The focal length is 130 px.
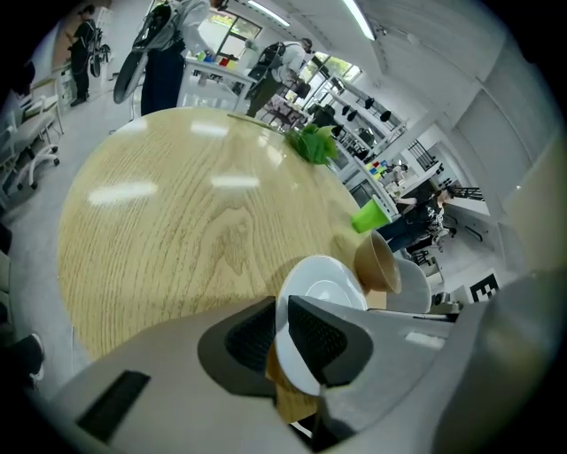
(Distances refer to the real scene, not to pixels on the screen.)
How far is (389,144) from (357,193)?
4.326 ft

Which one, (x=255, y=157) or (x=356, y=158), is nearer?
(x=255, y=157)

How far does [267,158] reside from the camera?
0.237 meters

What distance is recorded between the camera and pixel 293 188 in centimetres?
22.7

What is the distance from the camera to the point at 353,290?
14.5 centimetres

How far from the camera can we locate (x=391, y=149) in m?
2.058

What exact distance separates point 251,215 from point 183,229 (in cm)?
7.1

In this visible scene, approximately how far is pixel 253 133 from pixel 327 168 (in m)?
0.267

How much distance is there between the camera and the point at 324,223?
0.731 feet

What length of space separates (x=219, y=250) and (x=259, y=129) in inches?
13.21

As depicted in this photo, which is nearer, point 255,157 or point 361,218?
point 255,157

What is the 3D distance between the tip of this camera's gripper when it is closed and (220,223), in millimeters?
89

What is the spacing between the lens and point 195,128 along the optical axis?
17.3 cm

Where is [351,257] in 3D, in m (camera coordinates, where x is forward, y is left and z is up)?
(0.217, -0.125, -0.051)

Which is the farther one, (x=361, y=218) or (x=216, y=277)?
(x=361, y=218)

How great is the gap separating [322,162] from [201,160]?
308 millimetres

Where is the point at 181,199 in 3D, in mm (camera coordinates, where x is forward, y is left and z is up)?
(110, 96, 28)

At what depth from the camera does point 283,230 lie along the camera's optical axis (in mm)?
162

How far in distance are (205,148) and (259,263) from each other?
179 millimetres

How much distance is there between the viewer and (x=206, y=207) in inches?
4.77

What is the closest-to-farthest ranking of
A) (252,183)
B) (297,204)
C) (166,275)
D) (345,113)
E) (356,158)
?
1. (166,275)
2. (252,183)
3. (297,204)
4. (356,158)
5. (345,113)

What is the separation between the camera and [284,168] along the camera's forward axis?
25.1 cm

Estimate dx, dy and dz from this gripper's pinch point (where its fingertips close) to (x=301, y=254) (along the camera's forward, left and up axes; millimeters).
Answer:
(48, -17, 23)

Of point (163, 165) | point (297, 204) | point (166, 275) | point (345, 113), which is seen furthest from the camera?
point (345, 113)

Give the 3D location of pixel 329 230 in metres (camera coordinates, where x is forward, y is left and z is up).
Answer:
(0.218, -0.082, -0.004)

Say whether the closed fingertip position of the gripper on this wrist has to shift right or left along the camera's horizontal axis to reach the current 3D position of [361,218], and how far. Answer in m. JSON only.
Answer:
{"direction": "right", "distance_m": 0.171}

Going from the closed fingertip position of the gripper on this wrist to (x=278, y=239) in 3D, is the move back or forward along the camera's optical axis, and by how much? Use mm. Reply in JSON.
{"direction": "forward", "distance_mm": 41}
